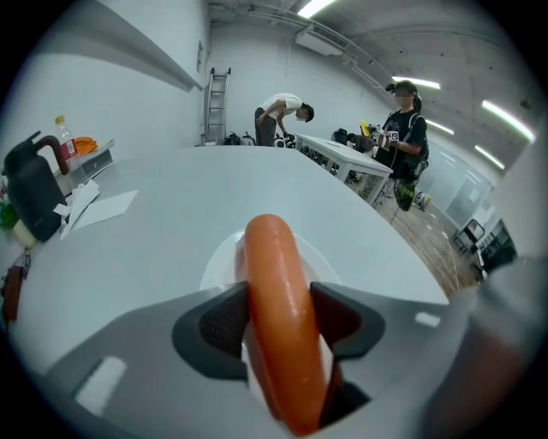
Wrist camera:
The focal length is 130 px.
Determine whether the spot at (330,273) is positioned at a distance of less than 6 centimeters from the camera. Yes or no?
no
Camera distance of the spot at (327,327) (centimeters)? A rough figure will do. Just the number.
7
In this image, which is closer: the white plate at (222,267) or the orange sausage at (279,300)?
orange sausage
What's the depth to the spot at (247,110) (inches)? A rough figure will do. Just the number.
91
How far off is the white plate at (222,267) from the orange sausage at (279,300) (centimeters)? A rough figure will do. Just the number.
6
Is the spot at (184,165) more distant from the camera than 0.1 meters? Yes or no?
yes
